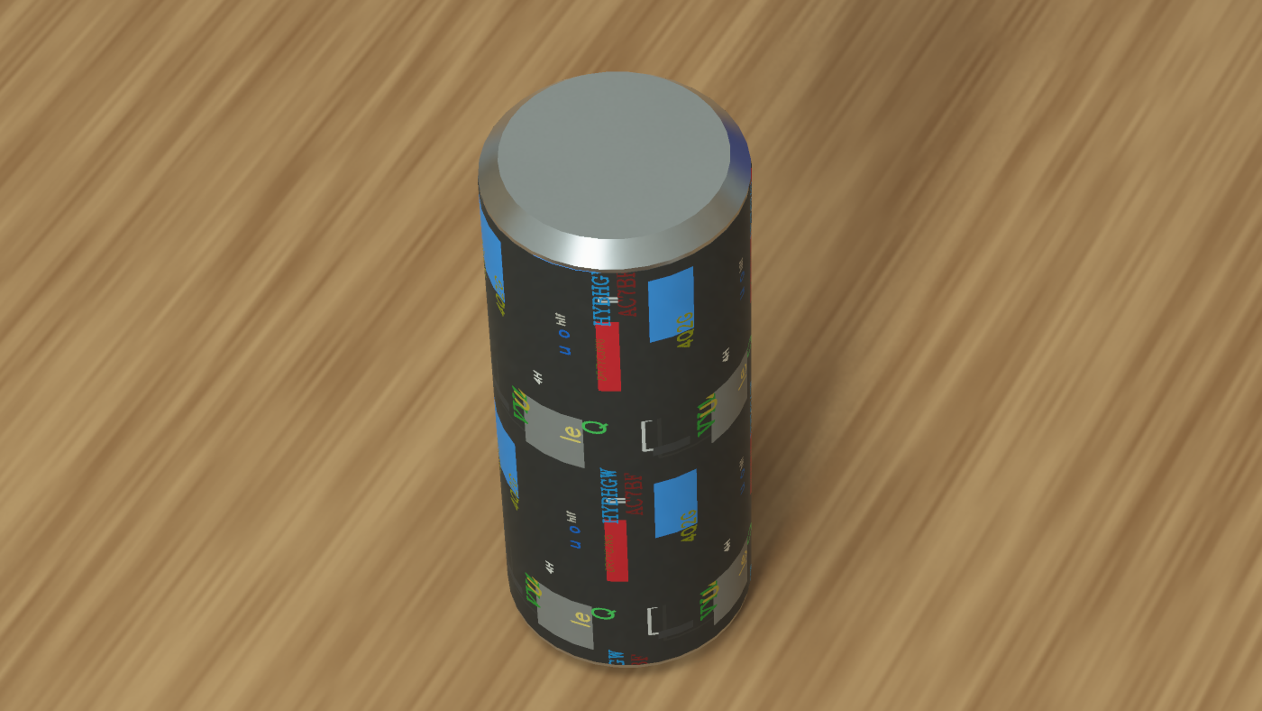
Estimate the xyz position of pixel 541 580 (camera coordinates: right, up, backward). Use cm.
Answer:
(-1.9, -4.7, -82.1)

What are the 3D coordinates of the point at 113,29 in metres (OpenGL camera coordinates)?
(-0.129, 0.081, -0.970)

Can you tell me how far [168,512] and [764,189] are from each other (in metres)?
0.166

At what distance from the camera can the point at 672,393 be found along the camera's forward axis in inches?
30.23

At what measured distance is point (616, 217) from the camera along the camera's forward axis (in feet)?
2.430

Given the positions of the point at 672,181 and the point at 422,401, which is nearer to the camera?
the point at 672,181

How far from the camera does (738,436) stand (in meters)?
0.797

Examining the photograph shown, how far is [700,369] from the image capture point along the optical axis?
30.21 inches

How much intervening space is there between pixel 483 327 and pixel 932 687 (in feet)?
0.471

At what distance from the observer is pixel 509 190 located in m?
0.746

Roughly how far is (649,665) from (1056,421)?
11.5 centimetres

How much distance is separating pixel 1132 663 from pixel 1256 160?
0.154m

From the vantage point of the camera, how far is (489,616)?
2.780ft

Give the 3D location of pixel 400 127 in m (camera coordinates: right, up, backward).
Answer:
(-0.056, 0.055, -0.946)

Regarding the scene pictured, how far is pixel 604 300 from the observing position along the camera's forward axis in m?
0.744

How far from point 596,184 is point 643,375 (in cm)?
4.0

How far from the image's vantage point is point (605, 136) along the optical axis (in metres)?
0.755

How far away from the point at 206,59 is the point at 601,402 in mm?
234

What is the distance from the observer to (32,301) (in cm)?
91.1

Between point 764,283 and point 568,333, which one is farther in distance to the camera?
point 764,283
